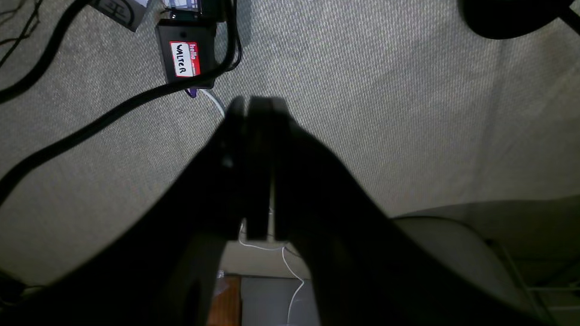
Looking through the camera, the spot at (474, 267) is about 112.3 cm away.
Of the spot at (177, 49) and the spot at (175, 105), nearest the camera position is the spot at (177, 49).
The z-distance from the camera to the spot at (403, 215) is 114.2 cm.
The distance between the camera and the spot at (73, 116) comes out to 75.8 cm.
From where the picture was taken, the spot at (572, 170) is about 102.6 cm away.
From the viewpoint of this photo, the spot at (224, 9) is 53.4 cm away.
